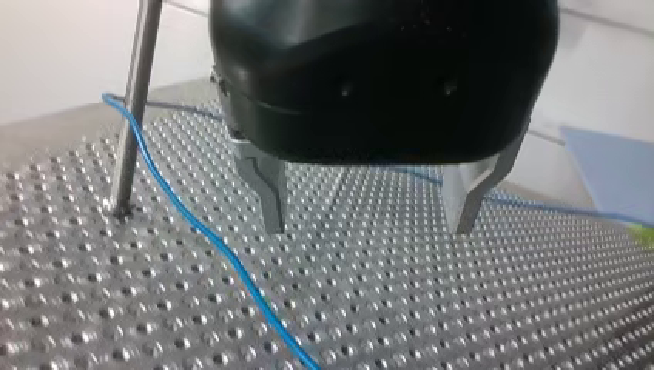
Work out how far point (480, 284) is from the camera's viewpoint. 0.392m
What is the distance between the camera and point (205, 221)? 0.338m
Estimate depth: point (374, 301). 0.316m
If you measured straight from point (374, 301) to point (539, 198) with a ruler, what would you get? 0.498m
